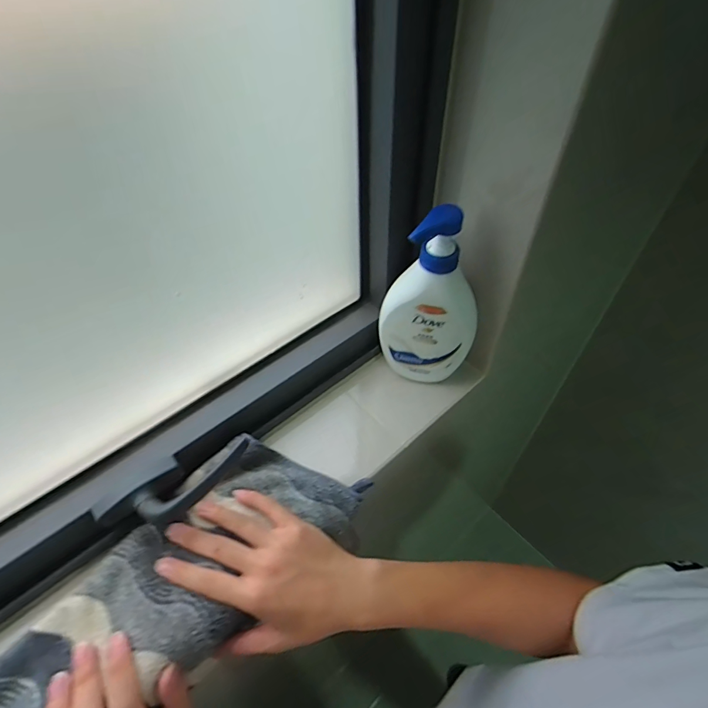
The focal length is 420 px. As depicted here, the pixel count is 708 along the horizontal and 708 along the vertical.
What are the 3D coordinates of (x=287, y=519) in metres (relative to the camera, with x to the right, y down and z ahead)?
(-0.059, 0.147, 0.379)

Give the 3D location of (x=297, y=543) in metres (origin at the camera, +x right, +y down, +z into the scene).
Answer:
(-0.048, 0.163, 0.366)

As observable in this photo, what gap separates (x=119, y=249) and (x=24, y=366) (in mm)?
187

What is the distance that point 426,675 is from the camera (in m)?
1.213

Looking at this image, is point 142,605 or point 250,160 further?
point 250,160

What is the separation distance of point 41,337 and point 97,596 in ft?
1.116

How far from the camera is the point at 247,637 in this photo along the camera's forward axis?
0.361 m

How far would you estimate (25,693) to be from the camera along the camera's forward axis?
31.5 centimetres

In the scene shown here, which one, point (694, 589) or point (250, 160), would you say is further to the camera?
point (250, 160)

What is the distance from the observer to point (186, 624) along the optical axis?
343 millimetres

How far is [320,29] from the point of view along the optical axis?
0.484 meters

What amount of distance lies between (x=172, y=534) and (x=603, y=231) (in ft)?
1.678

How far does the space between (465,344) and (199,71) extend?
1.537 ft

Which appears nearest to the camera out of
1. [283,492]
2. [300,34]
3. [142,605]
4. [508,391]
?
[142,605]

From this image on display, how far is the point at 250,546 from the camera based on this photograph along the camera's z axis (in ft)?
1.216

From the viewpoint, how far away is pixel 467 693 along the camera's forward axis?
1.516ft

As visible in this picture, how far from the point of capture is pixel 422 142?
367 millimetres

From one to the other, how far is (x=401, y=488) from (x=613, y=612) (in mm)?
449

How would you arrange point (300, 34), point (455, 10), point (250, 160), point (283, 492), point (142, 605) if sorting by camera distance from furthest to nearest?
point (250, 160), point (300, 34), point (283, 492), point (142, 605), point (455, 10)

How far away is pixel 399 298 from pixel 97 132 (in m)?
0.449

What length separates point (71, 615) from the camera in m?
0.341

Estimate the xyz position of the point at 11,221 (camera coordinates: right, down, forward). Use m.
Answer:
(-0.412, -0.159, 0.511)

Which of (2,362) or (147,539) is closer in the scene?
(147,539)
